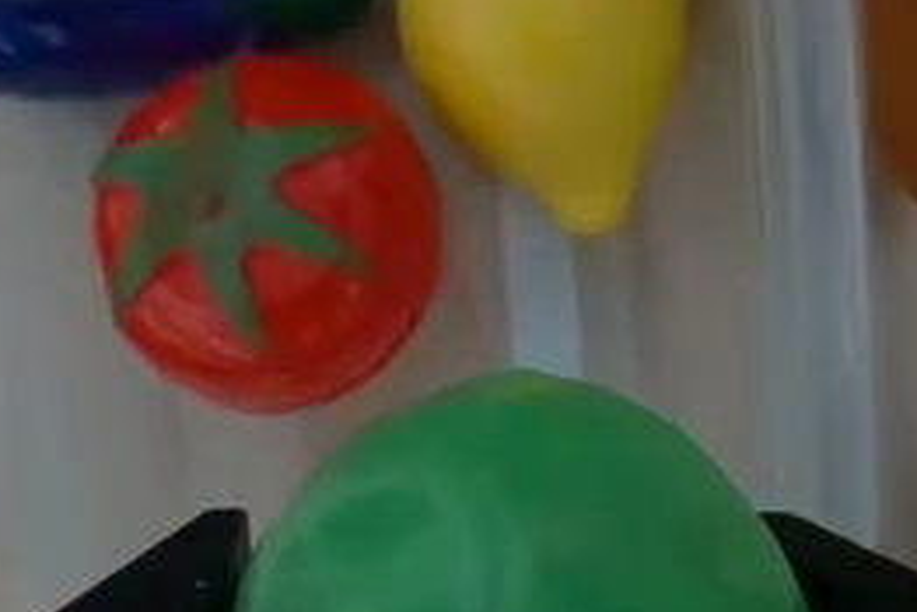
the red tomato seen at (264,173) depth (from camera):
15.6 centimetres.
width of the red tomato seen at (264,173):
5.0 centimetres.
